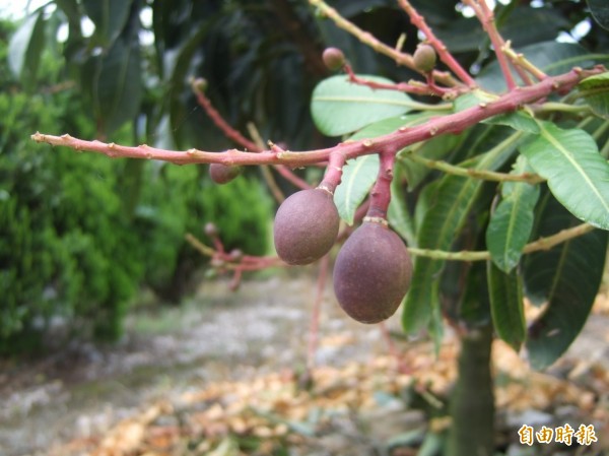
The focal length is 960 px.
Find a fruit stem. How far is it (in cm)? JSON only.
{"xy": [382, 187], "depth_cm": 37.3}
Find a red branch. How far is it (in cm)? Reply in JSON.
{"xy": [344, 147], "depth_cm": 36.4}
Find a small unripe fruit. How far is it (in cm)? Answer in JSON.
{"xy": [371, 273], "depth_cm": 35.9}
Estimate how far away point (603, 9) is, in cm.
54.7
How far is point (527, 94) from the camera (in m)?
0.456
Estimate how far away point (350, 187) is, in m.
0.461
